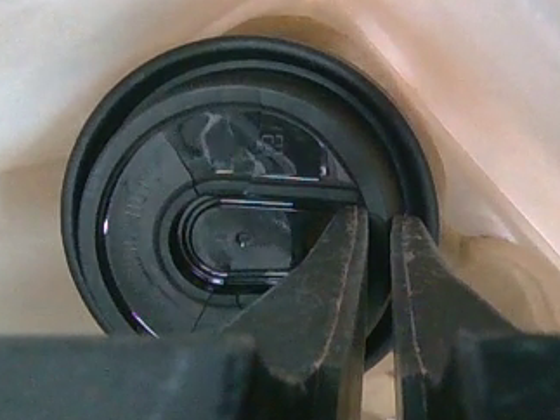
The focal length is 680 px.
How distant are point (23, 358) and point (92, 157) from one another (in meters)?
0.125

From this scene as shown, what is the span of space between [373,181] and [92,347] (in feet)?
0.372

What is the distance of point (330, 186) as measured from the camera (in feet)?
0.483

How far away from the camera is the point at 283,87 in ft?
0.475

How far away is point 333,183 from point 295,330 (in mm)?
68

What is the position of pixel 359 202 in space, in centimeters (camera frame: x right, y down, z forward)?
(1.7, -0.2, 14.7)

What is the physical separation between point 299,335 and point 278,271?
69 millimetres

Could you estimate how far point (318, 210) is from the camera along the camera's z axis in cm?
14.8

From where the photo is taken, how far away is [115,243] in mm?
156

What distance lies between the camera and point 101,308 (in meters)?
0.158

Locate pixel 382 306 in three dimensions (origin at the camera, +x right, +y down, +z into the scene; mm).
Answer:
(22, 21, 146)

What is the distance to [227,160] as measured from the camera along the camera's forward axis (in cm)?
14.8

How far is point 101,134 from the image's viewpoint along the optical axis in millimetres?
155

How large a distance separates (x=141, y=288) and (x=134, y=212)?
0.017 metres

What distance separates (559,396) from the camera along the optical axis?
0.032m

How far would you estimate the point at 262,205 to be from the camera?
14.9 cm

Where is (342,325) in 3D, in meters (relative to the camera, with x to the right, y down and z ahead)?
(0.008, 0.015, 0.090)
